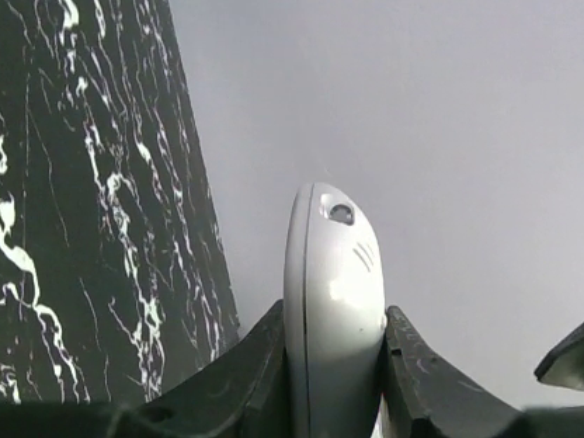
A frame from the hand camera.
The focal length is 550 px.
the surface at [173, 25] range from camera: 0.700 meters.
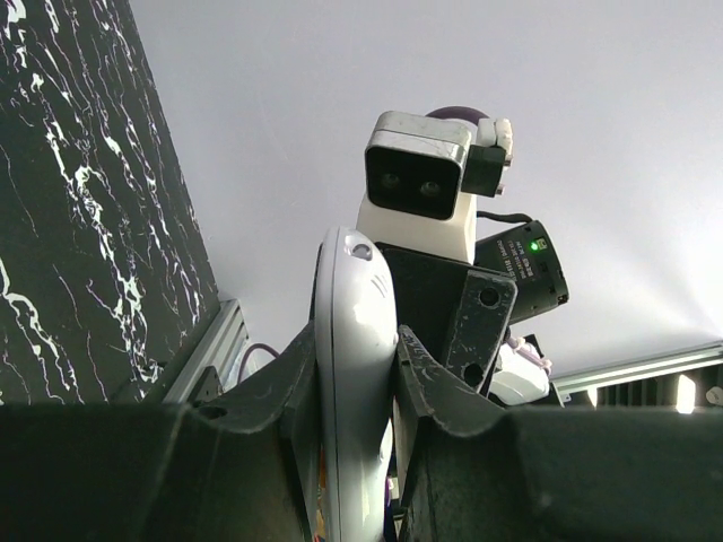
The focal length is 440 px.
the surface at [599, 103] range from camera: 0.707 meters.
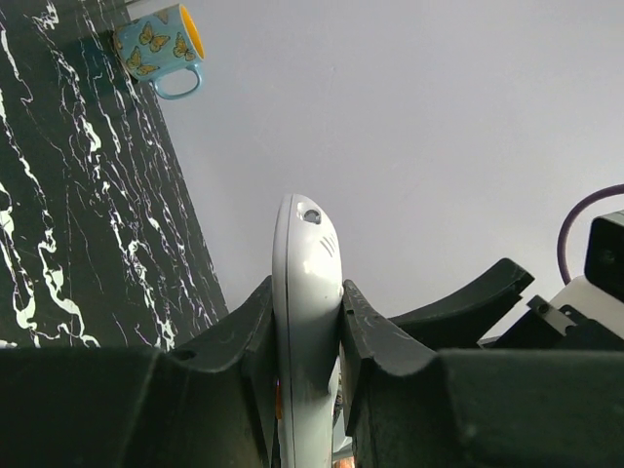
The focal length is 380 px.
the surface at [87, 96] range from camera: 0.460 meters.
